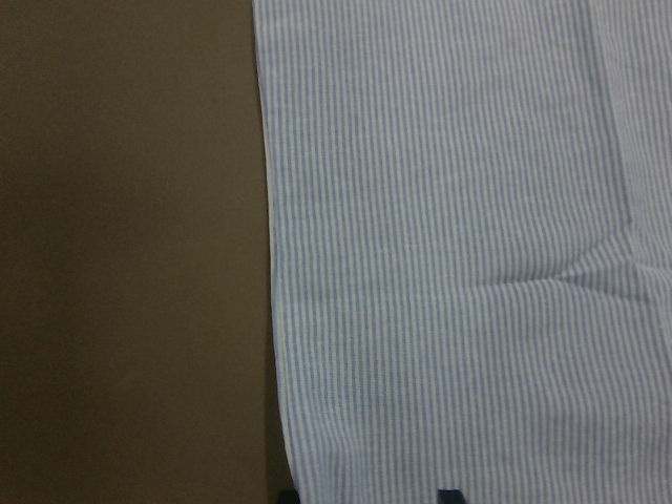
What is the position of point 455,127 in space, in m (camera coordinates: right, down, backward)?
(0.044, -0.047, -0.181)

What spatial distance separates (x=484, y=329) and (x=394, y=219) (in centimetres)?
4.9

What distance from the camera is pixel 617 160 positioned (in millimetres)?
181

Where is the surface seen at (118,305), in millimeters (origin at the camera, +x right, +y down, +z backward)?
(-72, 17, -161)

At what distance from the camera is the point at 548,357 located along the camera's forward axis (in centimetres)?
16.7

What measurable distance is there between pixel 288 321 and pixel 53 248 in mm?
82

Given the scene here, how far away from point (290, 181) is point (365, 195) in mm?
27

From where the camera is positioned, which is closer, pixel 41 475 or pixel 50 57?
pixel 41 475

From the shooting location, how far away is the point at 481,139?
181mm

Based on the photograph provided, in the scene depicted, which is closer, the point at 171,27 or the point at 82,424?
the point at 82,424

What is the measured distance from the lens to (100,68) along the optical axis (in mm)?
177

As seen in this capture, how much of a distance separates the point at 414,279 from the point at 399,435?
52 millimetres

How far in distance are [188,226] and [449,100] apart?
106 millimetres

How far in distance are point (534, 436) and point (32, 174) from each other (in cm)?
19.2

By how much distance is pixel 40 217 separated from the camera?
165 mm

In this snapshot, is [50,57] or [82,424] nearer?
[82,424]

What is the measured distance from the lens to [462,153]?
0.18 metres

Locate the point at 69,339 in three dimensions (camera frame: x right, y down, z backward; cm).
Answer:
(-8.7, 2.8, -15.8)

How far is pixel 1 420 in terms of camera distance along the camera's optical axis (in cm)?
15.2

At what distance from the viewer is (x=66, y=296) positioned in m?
0.16

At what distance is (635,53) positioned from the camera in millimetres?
193
